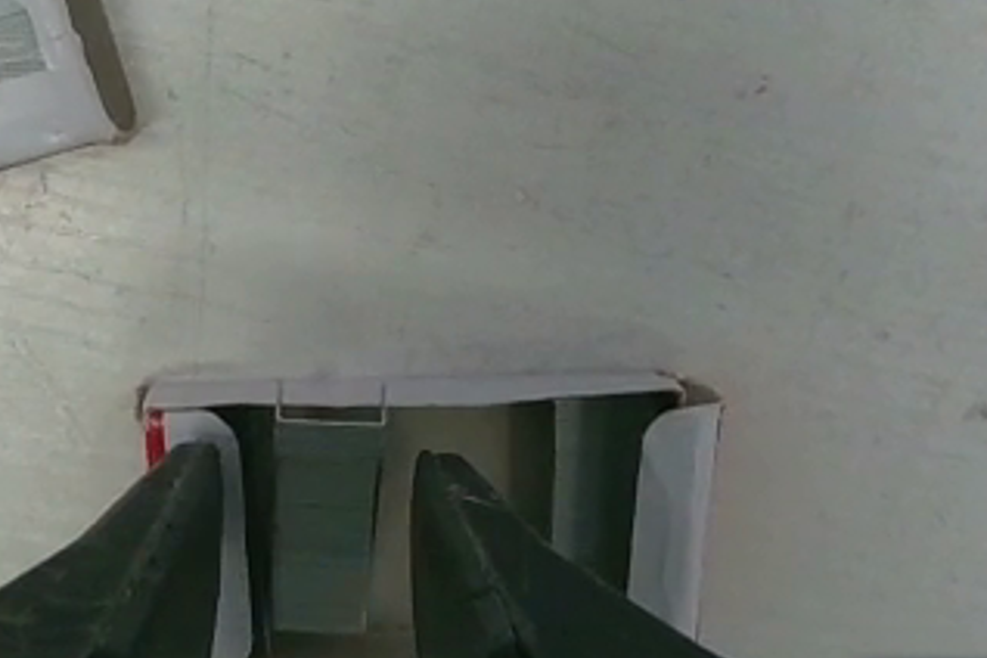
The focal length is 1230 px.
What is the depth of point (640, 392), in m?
0.147
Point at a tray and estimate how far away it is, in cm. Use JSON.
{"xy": [609, 498], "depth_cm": 15.1}
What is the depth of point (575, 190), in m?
0.148
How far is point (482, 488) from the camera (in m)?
0.128
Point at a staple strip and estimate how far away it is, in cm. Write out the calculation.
Pixel: (330, 560)
Opposite edges: (271, 520), (373, 524)
Size in pixels = √((373 − 271)² + (524 − 520)²) = 102 px
True size ≈ 1.3 cm
Distance from the camera = focal length × true size ÷ size in pixels = 1230 × 1.3 ÷ 102 = 15.7 cm
